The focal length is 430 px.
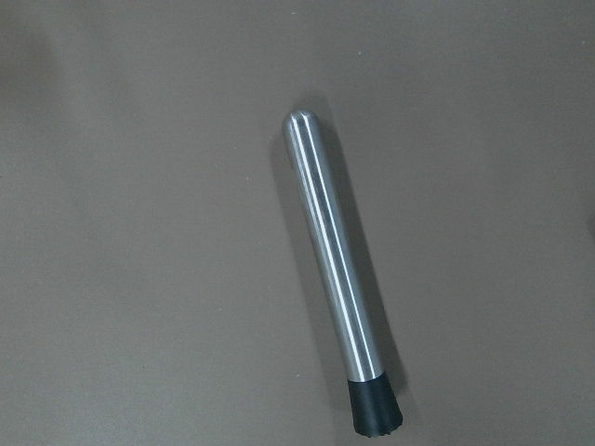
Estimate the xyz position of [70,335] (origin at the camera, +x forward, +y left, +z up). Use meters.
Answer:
(0.281, 0.148, -0.072)

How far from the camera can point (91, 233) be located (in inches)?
10.97

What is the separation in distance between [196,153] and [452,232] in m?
0.18

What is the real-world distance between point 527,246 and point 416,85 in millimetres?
134

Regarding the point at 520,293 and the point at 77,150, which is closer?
the point at 77,150

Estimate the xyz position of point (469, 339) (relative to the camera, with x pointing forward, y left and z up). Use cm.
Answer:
(29.7, -11.8, -7.8)

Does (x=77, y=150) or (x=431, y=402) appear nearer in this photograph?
(x=77, y=150)

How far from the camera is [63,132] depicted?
0.27 metres

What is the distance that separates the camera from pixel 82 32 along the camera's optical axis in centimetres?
27.2

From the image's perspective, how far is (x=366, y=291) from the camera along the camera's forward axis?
291mm

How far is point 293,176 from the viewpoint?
0.933ft

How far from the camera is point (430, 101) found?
0.943 ft

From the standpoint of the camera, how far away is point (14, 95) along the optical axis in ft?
0.89

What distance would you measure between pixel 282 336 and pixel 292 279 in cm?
3.9

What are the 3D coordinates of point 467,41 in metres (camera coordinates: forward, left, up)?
(0.287, -0.112, 0.122)

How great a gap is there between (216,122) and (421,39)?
5.73 inches

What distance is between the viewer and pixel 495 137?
0.29 metres

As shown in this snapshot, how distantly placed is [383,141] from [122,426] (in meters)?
0.26

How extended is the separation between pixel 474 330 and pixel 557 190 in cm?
11.1

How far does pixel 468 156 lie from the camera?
29.1 cm
